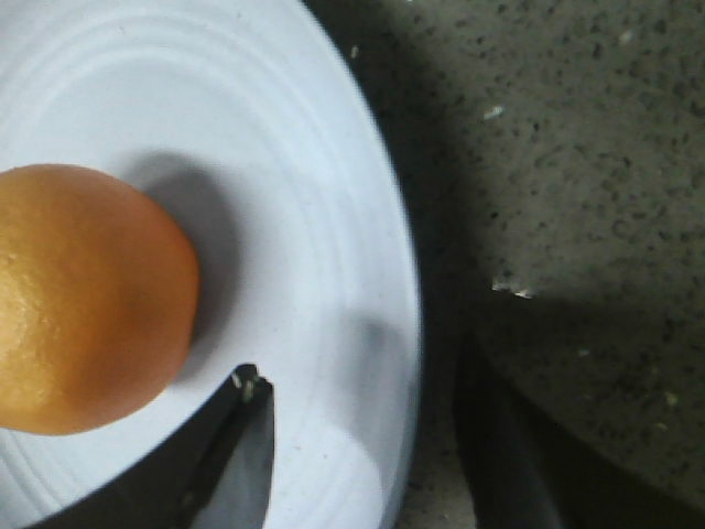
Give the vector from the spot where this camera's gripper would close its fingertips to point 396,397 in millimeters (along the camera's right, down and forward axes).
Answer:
(7, 0, 3)

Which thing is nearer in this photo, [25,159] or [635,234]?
[635,234]

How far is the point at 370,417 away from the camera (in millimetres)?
133

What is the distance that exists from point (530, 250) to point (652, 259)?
0.03 m

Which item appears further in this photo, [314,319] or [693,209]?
[314,319]

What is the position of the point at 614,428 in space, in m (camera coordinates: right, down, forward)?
(0.061, 0.040, 0.125)

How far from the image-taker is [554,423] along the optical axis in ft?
0.27

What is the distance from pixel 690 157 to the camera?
11.6cm

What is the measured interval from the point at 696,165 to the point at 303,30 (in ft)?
0.29

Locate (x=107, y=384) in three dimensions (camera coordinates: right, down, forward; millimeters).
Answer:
(-59, 32, 134)

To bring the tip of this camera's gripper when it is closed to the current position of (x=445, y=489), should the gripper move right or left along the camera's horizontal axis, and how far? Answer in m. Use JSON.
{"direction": "right", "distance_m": 0.022}

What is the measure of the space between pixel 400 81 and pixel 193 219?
78 millimetres

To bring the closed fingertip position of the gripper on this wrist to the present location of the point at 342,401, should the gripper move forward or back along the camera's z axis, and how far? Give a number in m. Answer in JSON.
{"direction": "forward", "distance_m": 0.030}

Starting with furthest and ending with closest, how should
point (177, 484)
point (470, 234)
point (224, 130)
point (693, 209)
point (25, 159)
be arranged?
point (25, 159) → point (224, 130) → point (470, 234) → point (693, 209) → point (177, 484)

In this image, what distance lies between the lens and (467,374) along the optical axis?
10.2 cm

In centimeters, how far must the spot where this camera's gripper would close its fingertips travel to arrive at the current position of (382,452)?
1.7

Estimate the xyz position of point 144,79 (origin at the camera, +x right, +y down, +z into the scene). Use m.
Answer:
(-0.065, -0.055, 0.174)

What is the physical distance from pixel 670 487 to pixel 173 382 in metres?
0.14

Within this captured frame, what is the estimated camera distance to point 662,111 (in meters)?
0.12

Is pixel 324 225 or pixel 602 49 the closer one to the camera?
pixel 602 49

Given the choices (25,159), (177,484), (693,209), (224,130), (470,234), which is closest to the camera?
(177,484)

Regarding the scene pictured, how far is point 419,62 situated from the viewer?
0.460 ft

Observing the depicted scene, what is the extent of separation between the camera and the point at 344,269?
144mm

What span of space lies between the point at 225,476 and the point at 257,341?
8.9cm

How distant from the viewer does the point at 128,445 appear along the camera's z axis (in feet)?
0.62

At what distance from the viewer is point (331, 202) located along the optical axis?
0.14 m

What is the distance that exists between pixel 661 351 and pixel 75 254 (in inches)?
5.25
